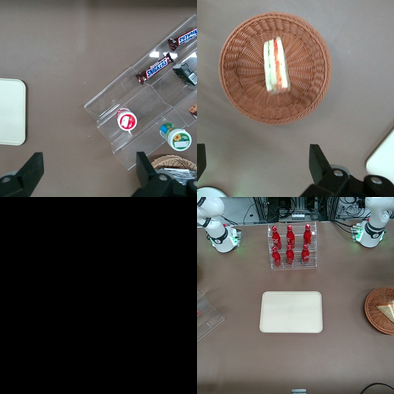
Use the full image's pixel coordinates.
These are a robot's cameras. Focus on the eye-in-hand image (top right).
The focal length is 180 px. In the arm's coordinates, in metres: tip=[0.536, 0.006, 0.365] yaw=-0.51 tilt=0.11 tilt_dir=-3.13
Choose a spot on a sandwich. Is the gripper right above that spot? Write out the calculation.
Sandwich: pixel (276, 64)
Where the gripper would land: (275, 90)
Gap right in the image ≈ 0.000 m
Gap up in the image ≈ 0.053 m
Image right, in the arm's axes = (cos(yaw), sin(yaw)) = (cos(-0.51), sin(-0.51)) = (0.873, -0.488)
Image up, in the arm's axes = (-sin(yaw), cos(yaw)) = (0.488, 0.873)
Move = gap right × image right + gap up × image up = 0.000 × (0.873, -0.488) + 0.053 × (0.488, 0.873) = (0.026, 0.046) m
Target = tip + move = (0.536, 0.006) + (0.026, 0.046) = (0.562, 0.052) m
Distance to move = √(0.026² + 0.046²) = 0.053 m
Lined up (within 0.02 m)? 0.053 ≥ 0.02, so no
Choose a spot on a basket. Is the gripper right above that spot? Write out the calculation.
Basket: pixel (239, 69)
Where the gripper would land: (275, 90)
Gap right in the image ≈ -0.114 m
Gap up in the image ≈ 0.034 m
Image right, in the arm's axes = (cos(yaw), sin(yaw)) = (cos(-0.51), sin(-0.51)) = (0.873, -0.488)
Image up, in the arm's axes = (-sin(yaw), cos(yaw)) = (0.488, 0.873)
Move = gap right × image right + gap up × image up = -0.114 × (0.873, -0.488) + 0.034 × (0.488, 0.873) = (-0.083, 0.085) m
Target = tip + move = (0.536, 0.006) + (-0.083, 0.085) = (0.453, 0.091) m
Distance to move = √((-0.083)² + 0.085²) = 0.119 m
Lined up (within 0.02 m)? 0.119 ≥ 0.02, so no
